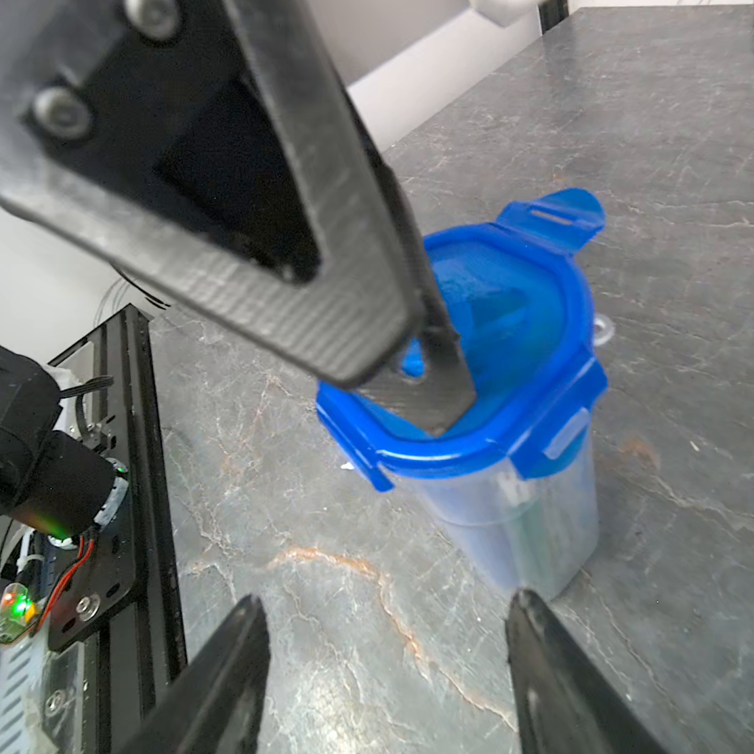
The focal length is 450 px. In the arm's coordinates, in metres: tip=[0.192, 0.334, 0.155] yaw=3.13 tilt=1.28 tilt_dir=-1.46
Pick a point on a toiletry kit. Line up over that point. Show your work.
Toiletry kit: at (519, 521)
Where the gripper would land: (526, 732)
Offset right in the image ≈ 0.023 m
Offset up in the image ≈ 0.043 m
Image right, in the arm's axes = (cos(yaw), sin(yaw)) = (cos(3.13), sin(3.13)) = (-1.000, 0.012)
Image up, in the arm's axes = (-sin(yaw), cos(yaw)) = (-0.012, -1.000)
Move = offset right × image right + offset up × image up = 0.023 × (-1.000, 0.012) + 0.043 × (-0.012, -1.000) = (-0.024, -0.043) m
Target = tip + move = (0.192, 0.334) + (-0.024, -0.043) = (0.168, 0.291) m
Distance to move = √((-0.024)² + (-0.043)²) = 0.049 m
Lined up before moving (within 0.02 m)? 0.049 ≥ 0.02, so no
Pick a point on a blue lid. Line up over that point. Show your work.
Blue lid: at (512, 324)
Where the gripper would land: (526, 732)
Offset right in the image ≈ 0.038 m, ignoring height (the point only appears left of the landing spot because of the viewpoint)
Offset up in the image ≈ 0.067 m
Image right, in the arm's axes = (cos(yaw), sin(yaw)) = (cos(3.13), sin(3.13)) = (-1.000, 0.012)
Image up, in the arm's axes = (-sin(yaw), cos(yaw)) = (-0.012, -1.000)
Move = offset right × image right + offset up × image up = 0.038 × (-1.000, 0.012) + 0.067 × (-0.012, -1.000) = (-0.039, -0.067) m
Target = tip + move = (0.192, 0.334) + (-0.039, -0.067) = (0.153, 0.267) m
Distance to move = √((-0.039)² + (-0.067)²) = 0.078 m
Lined up before moving (within 0.02 m)? 0.078 ≥ 0.02, so no
